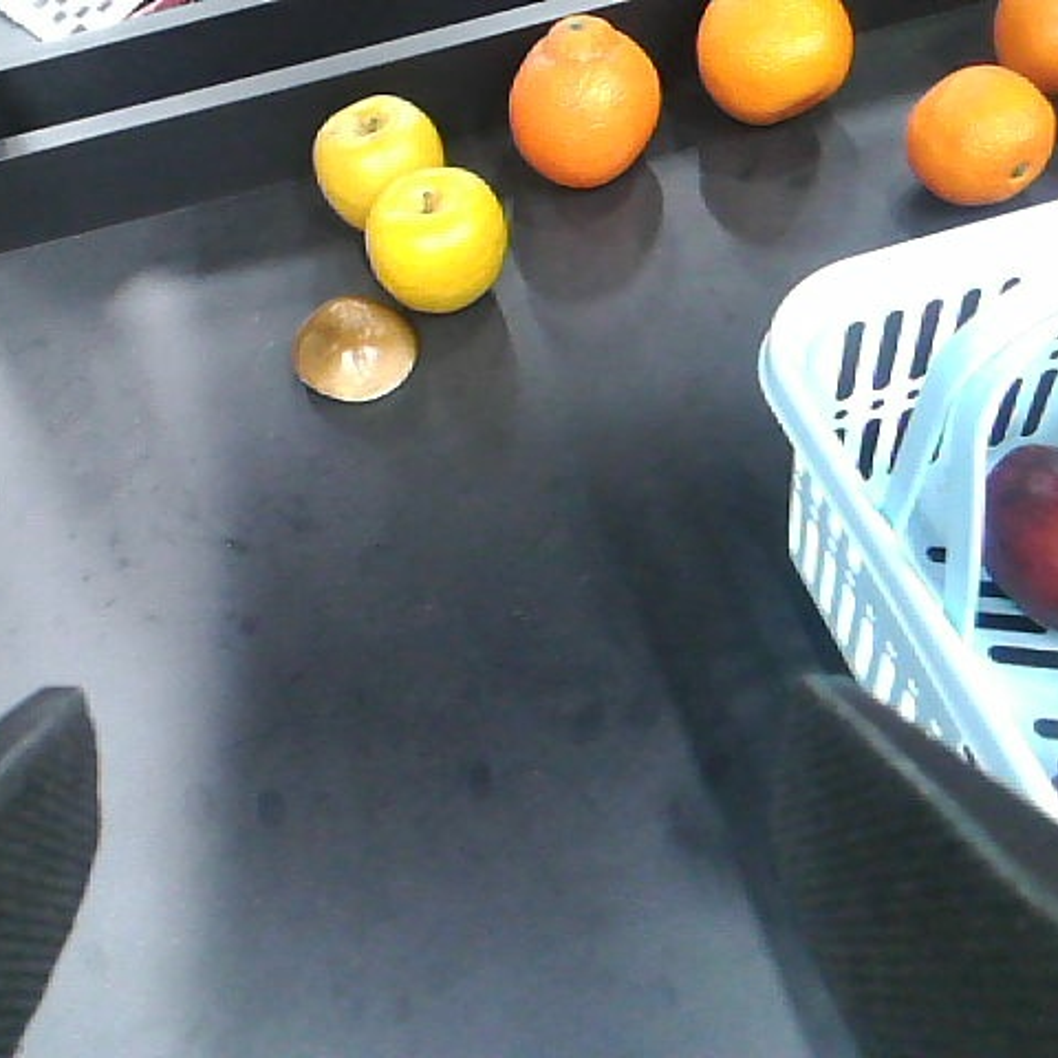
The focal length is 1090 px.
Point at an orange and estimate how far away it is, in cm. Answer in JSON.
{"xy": [587, 93], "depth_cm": 63.9}
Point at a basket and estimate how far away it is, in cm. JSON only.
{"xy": [891, 397], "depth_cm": 47.2}
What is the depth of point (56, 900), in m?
0.109
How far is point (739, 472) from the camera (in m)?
0.553
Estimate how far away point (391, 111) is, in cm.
66.2
